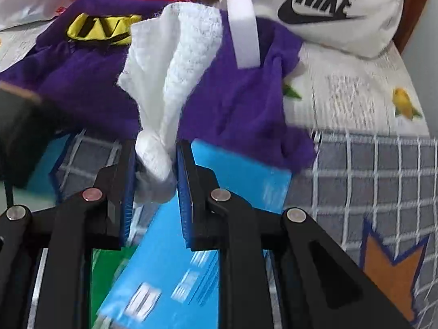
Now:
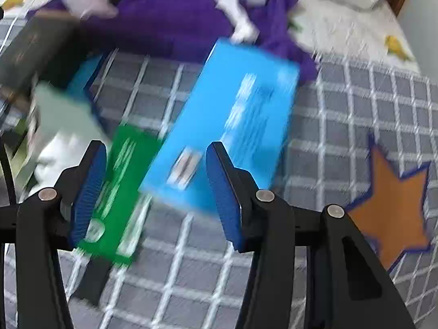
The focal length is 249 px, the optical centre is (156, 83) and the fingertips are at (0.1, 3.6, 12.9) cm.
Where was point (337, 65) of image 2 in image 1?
[338, 143]
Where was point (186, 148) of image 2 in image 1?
[143, 284]
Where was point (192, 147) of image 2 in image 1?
[150, 284]
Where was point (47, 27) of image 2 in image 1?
[8, 103]
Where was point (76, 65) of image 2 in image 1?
[43, 143]
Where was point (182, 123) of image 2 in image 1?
[139, 259]
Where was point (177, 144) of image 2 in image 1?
[135, 278]
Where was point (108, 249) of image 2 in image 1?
out of view
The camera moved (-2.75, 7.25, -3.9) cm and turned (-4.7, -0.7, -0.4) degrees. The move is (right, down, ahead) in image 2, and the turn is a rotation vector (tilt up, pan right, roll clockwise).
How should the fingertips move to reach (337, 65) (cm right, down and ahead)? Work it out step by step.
Same point in image 1: (338, 143)
Lens distortion: too large to triangulate
Depth by eye ≈ 25.4 cm
Right of the camera ≈ 22.9 cm
Down from the camera ≈ -2.4 cm
From the fingertips = (right, down, depth) − fingertips = (22.9, -2.4, 25.4) − (0.1, 3.6, 12.9) = (22.8, -6.0, 12.5) cm
Between the fingers? no
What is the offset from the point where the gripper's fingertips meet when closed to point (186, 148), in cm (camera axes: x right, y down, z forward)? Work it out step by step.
Same point in image 1: (143, 284)
Lens distortion: too large to triangulate
Depth by eye ≈ 17.6 cm
Right of the camera = (x − centre x) × depth / focal length = (186 − 156) × 17.6 / 249 = 2.1 cm
Down from the camera = (y − centre y) × depth / focal length = (148 − 83) × 17.6 / 249 = 4.6 cm
From the fingertips = (right, down, depth) − fingertips = (2.1, 4.6, 17.6) − (0.1, 3.6, 12.9) = (2.0, 1.0, 4.7) cm
Between the fingers? no
